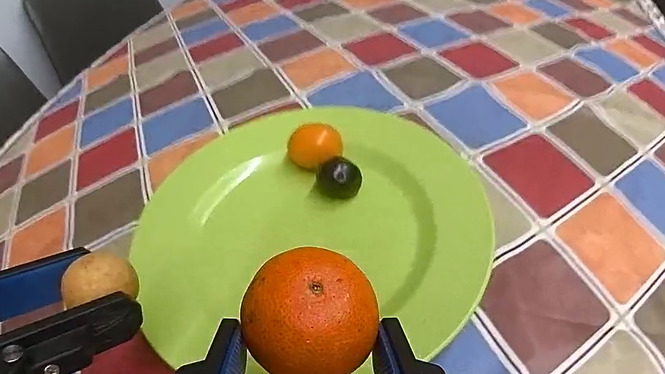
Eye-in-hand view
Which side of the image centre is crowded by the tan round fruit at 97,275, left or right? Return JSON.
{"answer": "left"}
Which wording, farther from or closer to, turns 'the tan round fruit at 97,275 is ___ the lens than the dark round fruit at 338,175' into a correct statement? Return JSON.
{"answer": "closer to"}
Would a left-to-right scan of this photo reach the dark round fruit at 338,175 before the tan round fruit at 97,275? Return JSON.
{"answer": "no"}
